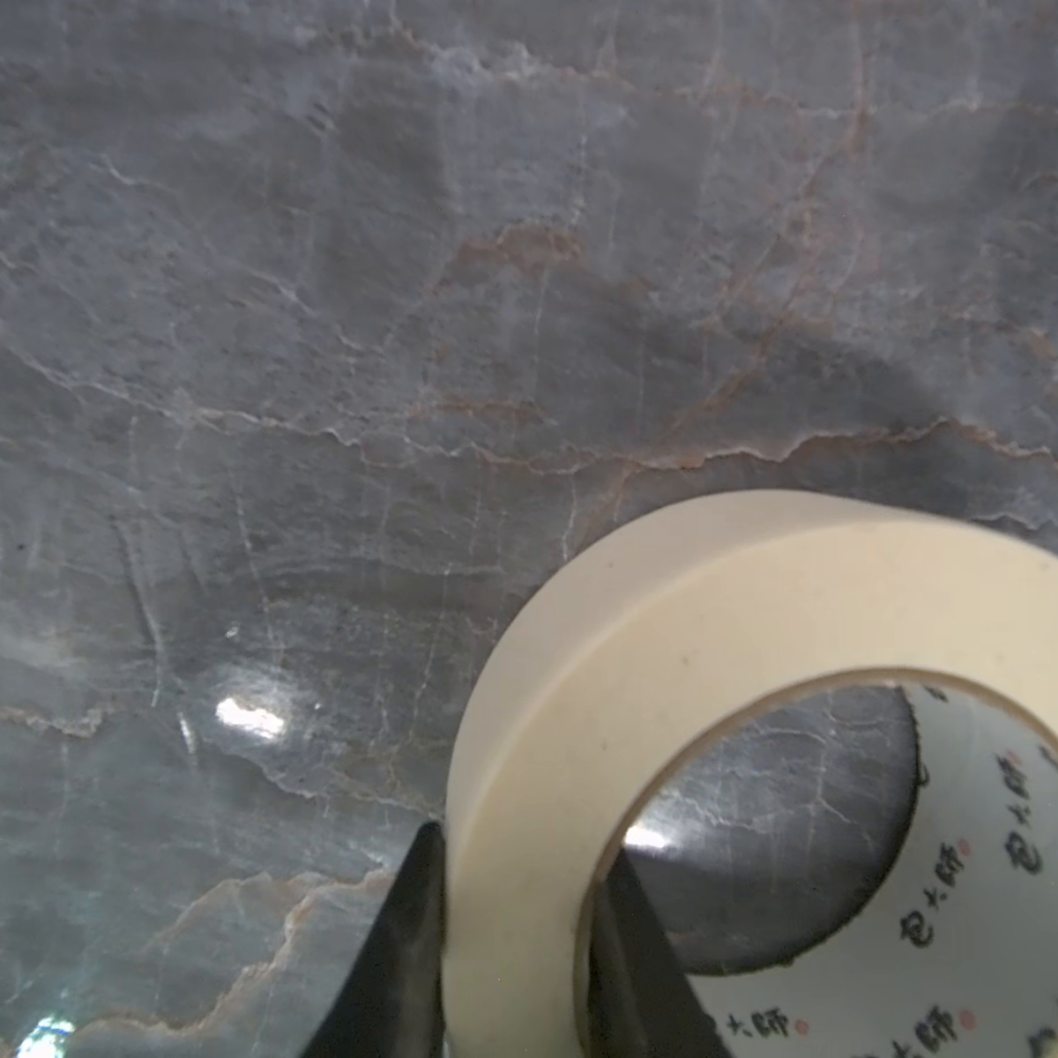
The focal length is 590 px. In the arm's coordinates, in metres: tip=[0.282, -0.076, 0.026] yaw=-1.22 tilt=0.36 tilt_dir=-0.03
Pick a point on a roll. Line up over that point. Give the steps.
Roll: at (1031, 938)
Where the gripper would land: (515, 856)
Error right in the picture ≈ 0.083 m
Error up in the picture ≈ -0.013 m
Picture right, in the arm's axes = (cos(yaw), sin(yaw)) = (cos(-1.22), sin(-1.22)) = (0.344, -0.939)
Picture up, in the arm's axes = (-sin(yaw), cos(yaw)) = (0.939, 0.344)
Move = error right · picture right + error up · picture up = 0.083 · (0.344, -0.939) + (-0.013) · (0.939, 0.344) = (0.016, -0.082) m
Target = tip + move = (0.282, -0.076) + (0.016, -0.082) = (0.298, -0.158) m
Distance to move = √(0.016² + (-0.082)²) = 0.084 m
Lined up to begin with (within 0.02 m)? 0.084 ≥ 0.02, so no
